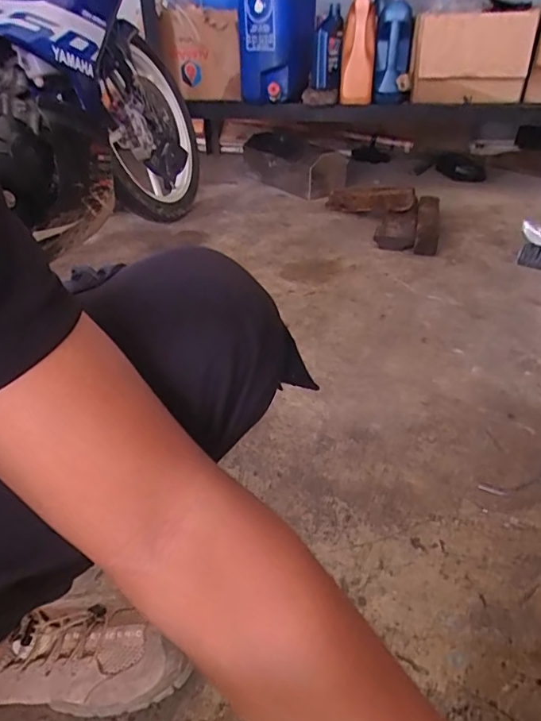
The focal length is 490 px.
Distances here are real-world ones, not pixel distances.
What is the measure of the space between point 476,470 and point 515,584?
171 mm

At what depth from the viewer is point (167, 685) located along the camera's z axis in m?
0.468

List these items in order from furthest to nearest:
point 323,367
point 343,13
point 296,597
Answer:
point 343,13
point 323,367
point 296,597

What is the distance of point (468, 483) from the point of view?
0.692 meters

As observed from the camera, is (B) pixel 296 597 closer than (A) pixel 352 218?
Yes

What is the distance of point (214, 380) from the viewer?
28.4cm

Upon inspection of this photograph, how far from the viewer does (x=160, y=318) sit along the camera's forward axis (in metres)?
0.296

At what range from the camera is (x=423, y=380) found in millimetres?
877

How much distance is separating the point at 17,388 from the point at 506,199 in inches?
70.42

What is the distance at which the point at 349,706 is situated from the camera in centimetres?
21.6

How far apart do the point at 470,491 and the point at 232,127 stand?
1993mm

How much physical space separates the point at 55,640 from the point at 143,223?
1411 mm

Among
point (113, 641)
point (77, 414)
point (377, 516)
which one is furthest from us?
point (377, 516)

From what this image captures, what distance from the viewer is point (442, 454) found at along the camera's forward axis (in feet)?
2.417

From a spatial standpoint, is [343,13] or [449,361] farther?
[343,13]

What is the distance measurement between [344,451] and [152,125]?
1.127m

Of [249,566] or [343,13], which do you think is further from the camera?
[343,13]

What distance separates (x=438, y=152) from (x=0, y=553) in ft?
6.569

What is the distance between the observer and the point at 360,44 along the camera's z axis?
1318 millimetres

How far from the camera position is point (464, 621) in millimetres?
539

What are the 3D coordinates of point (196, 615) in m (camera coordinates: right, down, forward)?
(-0.036, 0.124, 0.235)

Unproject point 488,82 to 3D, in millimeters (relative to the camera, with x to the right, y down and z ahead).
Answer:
(644, -818, 1465)

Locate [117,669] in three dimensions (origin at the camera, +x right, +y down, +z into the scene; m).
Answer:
(-0.145, 0.292, 0.456)
